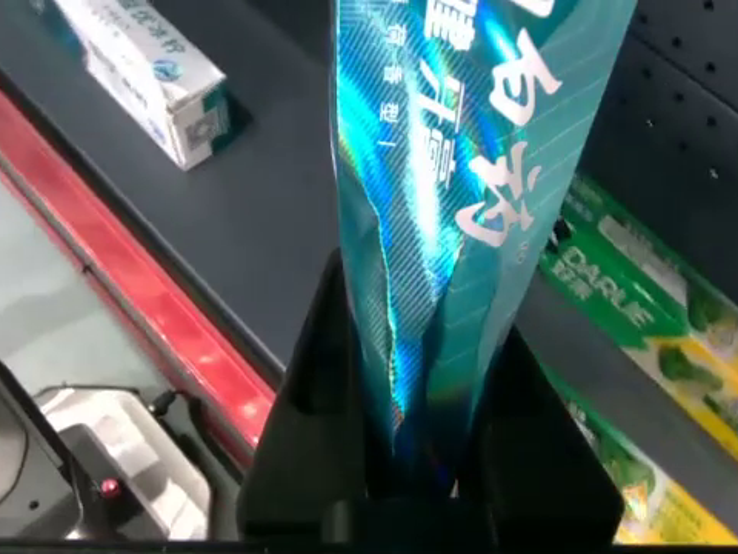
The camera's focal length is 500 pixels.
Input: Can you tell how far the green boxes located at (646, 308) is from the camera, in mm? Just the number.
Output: 250
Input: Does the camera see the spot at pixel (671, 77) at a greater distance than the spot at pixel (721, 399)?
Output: Yes
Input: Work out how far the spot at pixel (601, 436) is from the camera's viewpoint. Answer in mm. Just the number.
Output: 211
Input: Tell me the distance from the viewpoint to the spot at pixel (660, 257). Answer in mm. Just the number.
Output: 251
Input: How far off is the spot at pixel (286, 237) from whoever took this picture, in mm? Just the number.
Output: 282
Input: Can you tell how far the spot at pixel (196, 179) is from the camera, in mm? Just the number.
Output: 285
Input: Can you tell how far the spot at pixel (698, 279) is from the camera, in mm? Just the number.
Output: 249
